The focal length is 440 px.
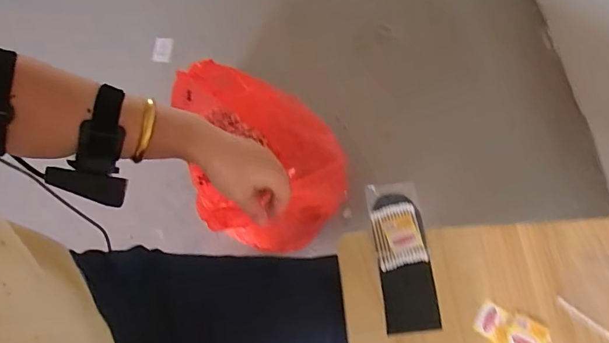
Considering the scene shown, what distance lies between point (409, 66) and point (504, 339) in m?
1.126

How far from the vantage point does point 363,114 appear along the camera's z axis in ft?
5.213

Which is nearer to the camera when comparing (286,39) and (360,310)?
(360,310)

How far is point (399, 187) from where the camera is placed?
1.858 ft

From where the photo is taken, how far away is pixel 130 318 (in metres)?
0.491

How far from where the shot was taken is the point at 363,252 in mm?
531

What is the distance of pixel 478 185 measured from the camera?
5.505ft

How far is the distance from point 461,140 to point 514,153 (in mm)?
195

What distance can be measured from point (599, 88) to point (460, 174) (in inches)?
24.73

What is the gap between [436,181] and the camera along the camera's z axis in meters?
1.699

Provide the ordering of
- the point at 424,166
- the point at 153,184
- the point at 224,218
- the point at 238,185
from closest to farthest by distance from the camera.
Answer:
the point at 238,185
the point at 224,218
the point at 153,184
the point at 424,166

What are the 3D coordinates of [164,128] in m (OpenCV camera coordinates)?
(-0.134, -0.041, 0.412)

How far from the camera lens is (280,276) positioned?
54.1 centimetres

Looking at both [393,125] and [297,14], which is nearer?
[297,14]

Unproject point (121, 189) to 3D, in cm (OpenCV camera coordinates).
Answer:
(-18.0, 1.8, 42.1)

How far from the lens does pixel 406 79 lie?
151.1 cm

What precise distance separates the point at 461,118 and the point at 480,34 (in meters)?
0.306

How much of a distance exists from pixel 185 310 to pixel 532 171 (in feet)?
4.878

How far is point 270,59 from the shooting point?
1.376 metres

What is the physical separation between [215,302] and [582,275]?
0.435 m

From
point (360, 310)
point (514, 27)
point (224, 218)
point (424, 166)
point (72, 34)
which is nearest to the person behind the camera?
point (360, 310)

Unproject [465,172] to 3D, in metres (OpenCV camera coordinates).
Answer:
(0.603, 0.007, 1.677)

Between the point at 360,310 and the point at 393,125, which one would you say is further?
the point at 393,125
